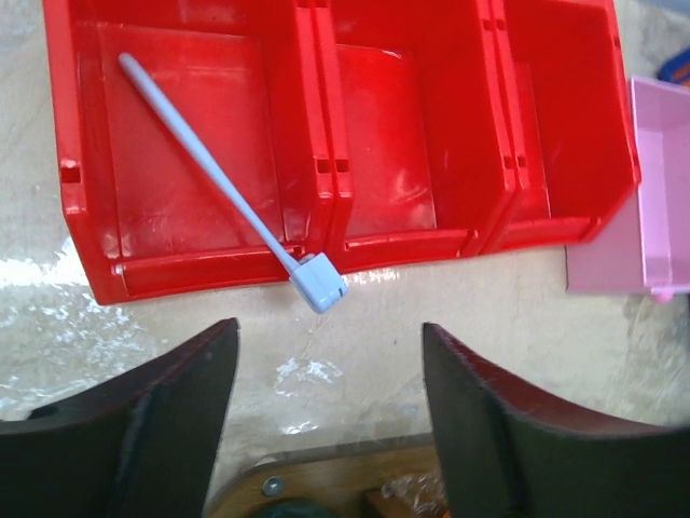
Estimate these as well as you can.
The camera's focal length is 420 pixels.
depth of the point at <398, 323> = 31.2 cm
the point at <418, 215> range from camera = 32.1 cm
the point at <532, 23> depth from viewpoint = 30.9 cm
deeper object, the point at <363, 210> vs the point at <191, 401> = The point at <363, 210>
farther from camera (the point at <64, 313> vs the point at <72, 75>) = The point at <64, 313>
